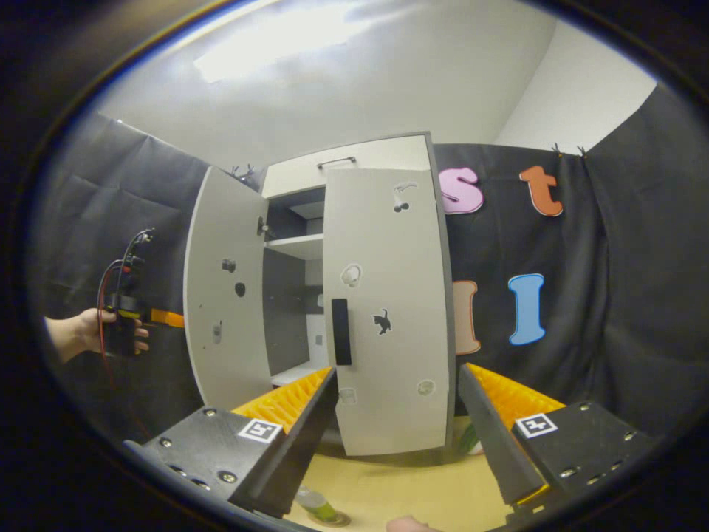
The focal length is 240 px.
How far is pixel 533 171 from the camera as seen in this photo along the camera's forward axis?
74.2 cm

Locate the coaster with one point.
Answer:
(337, 522)

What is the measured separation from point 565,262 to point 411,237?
0.73 metres

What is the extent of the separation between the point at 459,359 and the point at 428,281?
0.51 meters

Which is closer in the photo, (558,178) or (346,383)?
(346,383)

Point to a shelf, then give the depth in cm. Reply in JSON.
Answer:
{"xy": [298, 246], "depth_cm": 68.4}

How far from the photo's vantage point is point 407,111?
168.7 centimetres

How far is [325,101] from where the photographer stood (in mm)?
1560

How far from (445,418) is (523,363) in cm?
52.4

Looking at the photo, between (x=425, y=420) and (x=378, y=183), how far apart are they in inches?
25.62

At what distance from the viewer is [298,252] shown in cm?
75.4

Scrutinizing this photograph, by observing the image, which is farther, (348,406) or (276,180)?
(276,180)

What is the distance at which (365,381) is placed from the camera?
470 mm

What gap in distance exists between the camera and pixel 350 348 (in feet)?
1.61

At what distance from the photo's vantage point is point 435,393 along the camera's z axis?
427 mm

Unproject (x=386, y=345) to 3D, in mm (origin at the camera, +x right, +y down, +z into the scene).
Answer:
(64, 192, 474)

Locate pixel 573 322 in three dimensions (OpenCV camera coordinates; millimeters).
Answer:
(866, 260, 619)

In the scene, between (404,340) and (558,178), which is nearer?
(404,340)

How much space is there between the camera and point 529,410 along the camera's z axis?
6.7 centimetres
